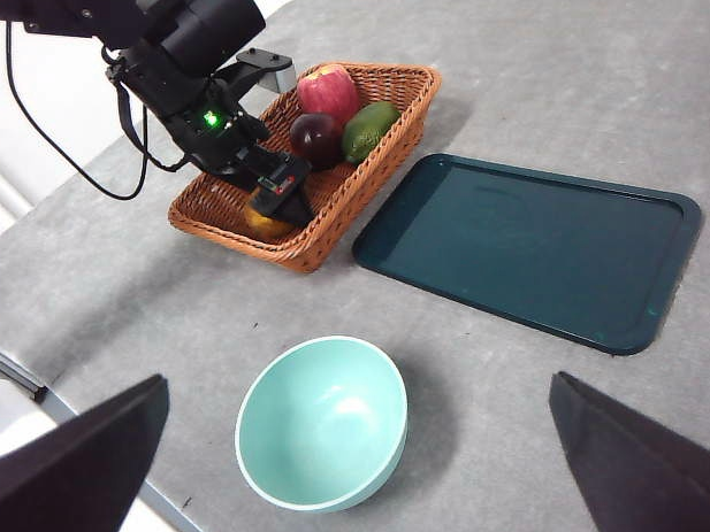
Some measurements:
Operator: For this image, determine the depth of the table located at (534, 83). (in inches) Return JSON.
Robot: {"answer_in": 23.6}
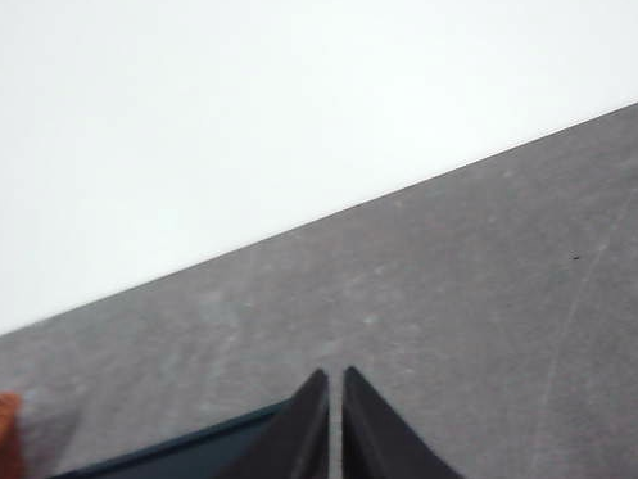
Operator: For this image, determine the depth of pixel (330, 32). (in inches) Return JSON.
Robot: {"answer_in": 26.7}
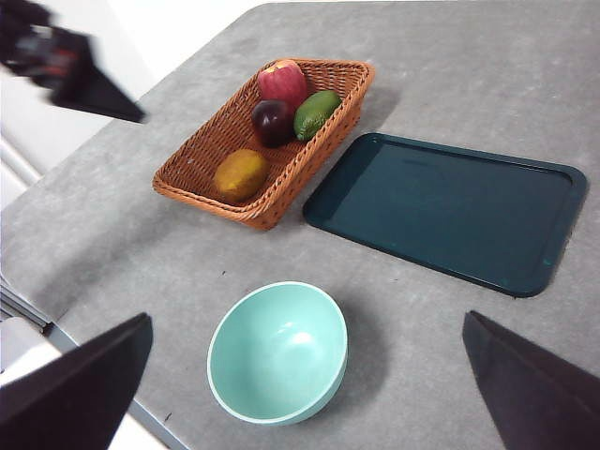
Operator: For this image, determine the depth of the green fruit located at (316, 112). (in inches) Return JSON.
Robot: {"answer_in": 21.1}
